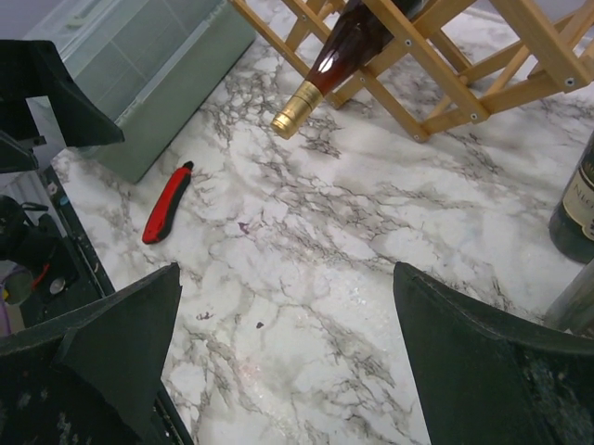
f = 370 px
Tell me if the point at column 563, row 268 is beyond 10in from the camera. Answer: yes
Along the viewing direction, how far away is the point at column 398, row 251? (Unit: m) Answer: approx. 0.433m
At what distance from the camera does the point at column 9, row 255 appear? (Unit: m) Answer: approx. 0.565m
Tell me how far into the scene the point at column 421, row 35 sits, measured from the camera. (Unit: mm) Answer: approx. 357mm
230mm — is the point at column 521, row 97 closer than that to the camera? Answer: no
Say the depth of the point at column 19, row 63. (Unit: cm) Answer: approx. 33.0cm
